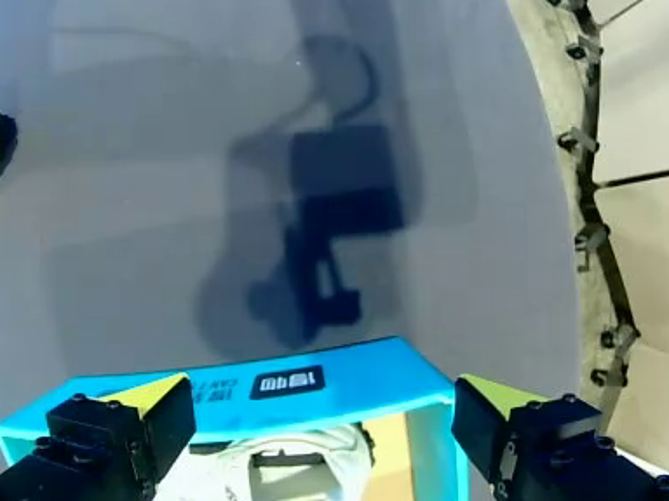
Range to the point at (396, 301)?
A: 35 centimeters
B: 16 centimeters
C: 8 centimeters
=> A
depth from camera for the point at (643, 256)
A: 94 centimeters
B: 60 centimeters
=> A
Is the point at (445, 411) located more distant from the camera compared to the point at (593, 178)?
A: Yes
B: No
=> B
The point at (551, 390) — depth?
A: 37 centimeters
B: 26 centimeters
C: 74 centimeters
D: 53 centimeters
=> A
